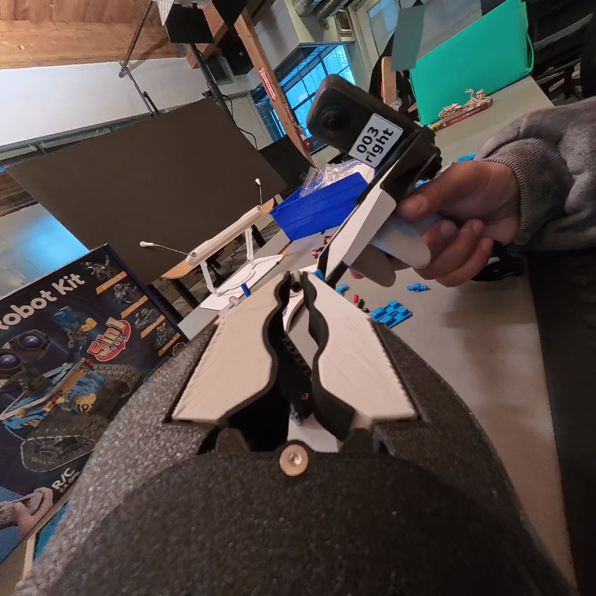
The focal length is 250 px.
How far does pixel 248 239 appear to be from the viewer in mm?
648

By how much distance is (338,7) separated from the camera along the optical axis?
4.777 meters

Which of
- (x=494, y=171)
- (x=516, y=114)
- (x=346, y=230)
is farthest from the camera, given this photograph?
(x=516, y=114)

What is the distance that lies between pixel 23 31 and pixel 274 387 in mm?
5014

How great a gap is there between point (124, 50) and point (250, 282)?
5.004 metres

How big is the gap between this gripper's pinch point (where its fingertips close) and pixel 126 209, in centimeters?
47.7

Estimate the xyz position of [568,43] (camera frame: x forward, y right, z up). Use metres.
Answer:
(1.915, 2.074, 1.950)

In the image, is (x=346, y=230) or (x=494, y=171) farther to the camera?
(x=494, y=171)

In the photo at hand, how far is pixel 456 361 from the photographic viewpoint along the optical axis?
0.202m

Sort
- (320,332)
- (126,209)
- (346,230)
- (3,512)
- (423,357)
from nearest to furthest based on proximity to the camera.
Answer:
(320,332) → (346,230) → (423,357) → (3,512) → (126,209)

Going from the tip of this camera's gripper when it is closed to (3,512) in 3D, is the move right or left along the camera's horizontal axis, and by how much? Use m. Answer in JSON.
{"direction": "left", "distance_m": 0.323}

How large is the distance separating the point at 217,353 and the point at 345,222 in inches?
6.32

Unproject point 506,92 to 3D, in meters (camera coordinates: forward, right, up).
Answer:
(0.942, 0.787, 0.775)

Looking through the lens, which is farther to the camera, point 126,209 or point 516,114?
point 516,114

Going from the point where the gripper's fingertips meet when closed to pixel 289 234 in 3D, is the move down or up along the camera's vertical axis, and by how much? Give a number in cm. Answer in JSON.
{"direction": "up", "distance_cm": 17.0}

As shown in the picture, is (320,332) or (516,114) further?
(516,114)

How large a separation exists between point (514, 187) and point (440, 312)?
0.384ft

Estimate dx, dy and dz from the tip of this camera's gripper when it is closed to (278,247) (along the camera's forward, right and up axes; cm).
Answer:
(61.3, -5.9, 14.0)

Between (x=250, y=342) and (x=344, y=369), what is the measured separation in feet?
0.108

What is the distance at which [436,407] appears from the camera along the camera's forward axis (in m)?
0.066

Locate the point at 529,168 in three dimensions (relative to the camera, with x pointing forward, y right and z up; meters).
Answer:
(0.183, 0.169, 0.095)

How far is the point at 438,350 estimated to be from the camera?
0.217m

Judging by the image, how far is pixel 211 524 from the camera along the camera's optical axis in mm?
43

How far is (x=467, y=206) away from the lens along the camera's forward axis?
18.6cm

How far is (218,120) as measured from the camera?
607mm

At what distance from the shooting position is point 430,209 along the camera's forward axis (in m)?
0.163

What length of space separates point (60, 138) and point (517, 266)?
4659mm
